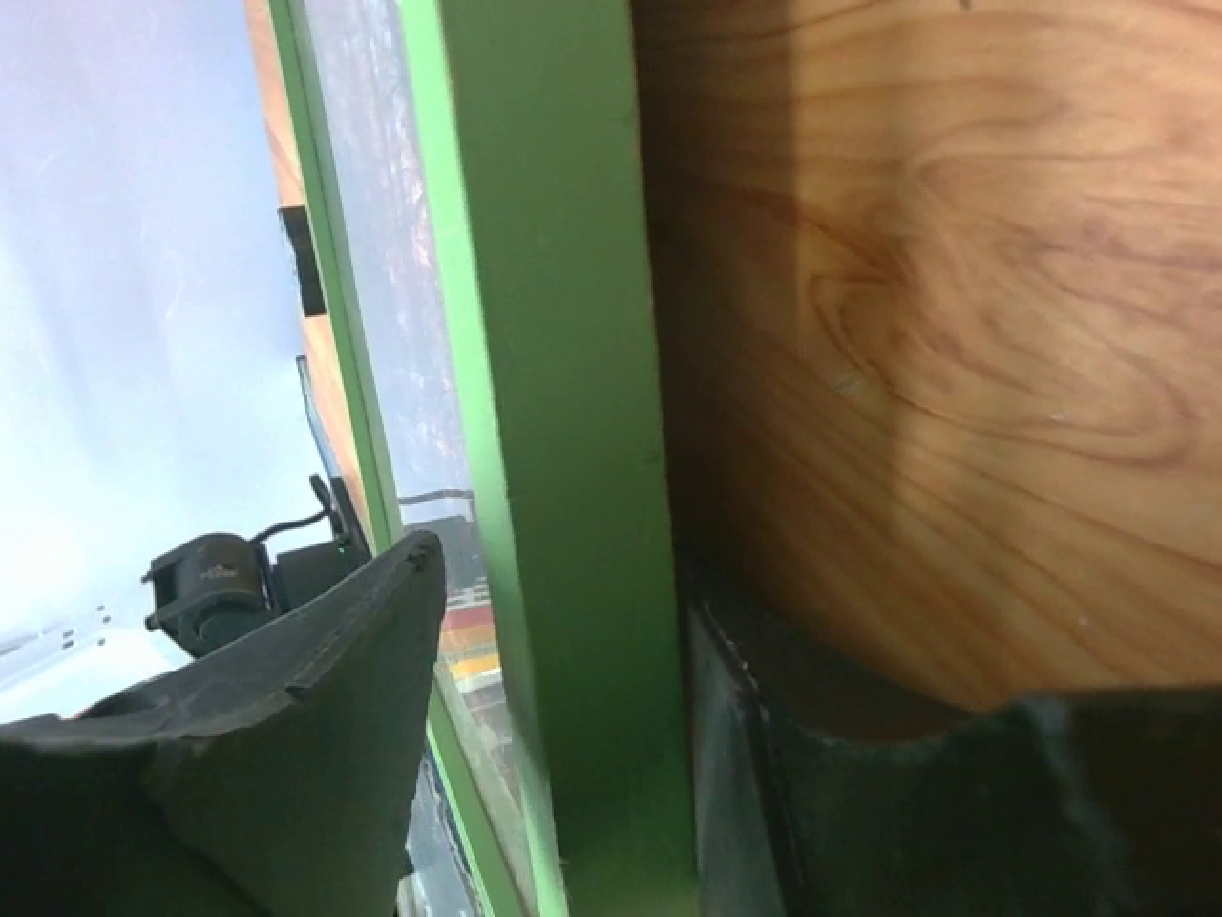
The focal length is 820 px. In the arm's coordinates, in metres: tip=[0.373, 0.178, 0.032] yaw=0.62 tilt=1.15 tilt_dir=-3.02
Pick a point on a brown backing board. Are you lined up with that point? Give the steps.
Brown backing board: pixel (1032, 211)
Spot straight below the gripper: (652, 527)
Gap right in the picture ≈ 0.070 m
Gap up in the picture ≈ 0.067 m
Picture right, in the arm's axes = (cos(yaw), sin(yaw)) = (cos(0.62), sin(0.62)) = (0.814, 0.581)
Picture up, in the arm's axes = (-sin(yaw), cos(yaw)) = (-0.581, 0.814)
Move = gap right · picture right + gap up · picture up = 0.070 · (0.814, 0.581) + 0.067 · (-0.581, 0.814) = (0.018, 0.095) m
New position = tip + move = (0.373, 0.178) + (0.018, 0.095) = (0.391, 0.273) m
Length of the move = √(0.018² + 0.095²) = 0.097 m
Lined up (within 0.02 m)? 0.097 ≥ 0.02, so no
